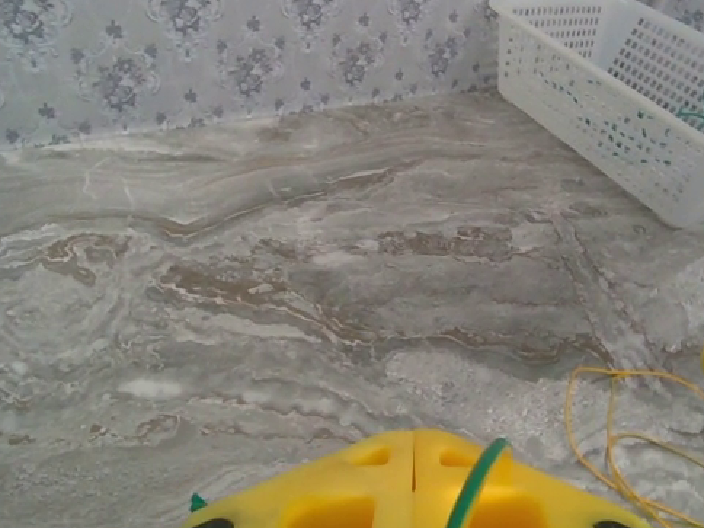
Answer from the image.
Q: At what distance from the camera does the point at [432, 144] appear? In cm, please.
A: 56.4 cm
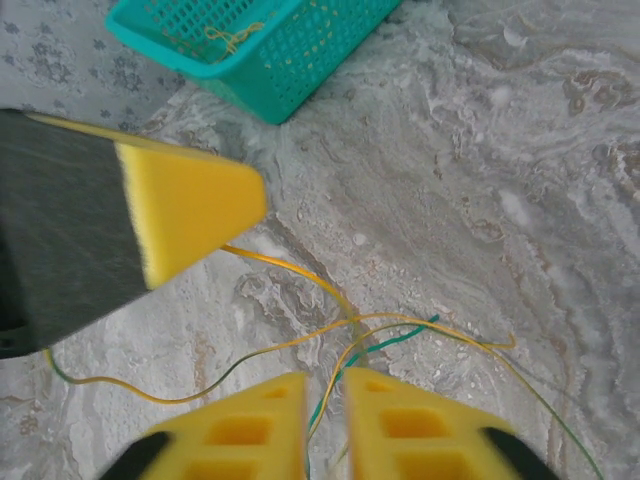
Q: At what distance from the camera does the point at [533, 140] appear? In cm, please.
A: 29.6 cm
